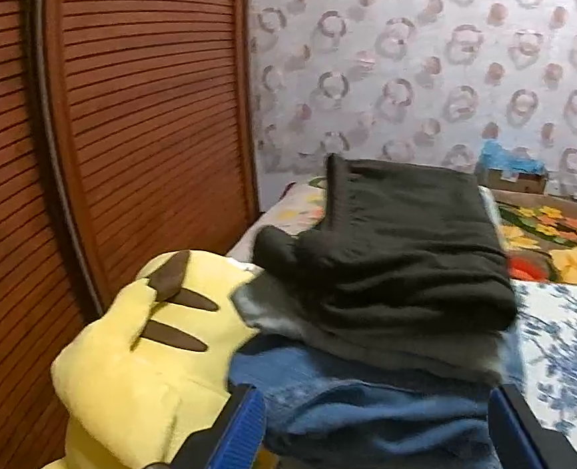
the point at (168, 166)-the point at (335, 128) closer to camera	point at (168, 166)
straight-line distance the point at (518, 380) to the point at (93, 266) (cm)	65.2
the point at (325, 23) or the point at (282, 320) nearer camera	point at (282, 320)
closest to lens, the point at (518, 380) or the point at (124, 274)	point at (518, 380)
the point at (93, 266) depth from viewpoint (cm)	64.9
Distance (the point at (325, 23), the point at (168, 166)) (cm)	140.7
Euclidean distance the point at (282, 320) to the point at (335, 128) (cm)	198.0
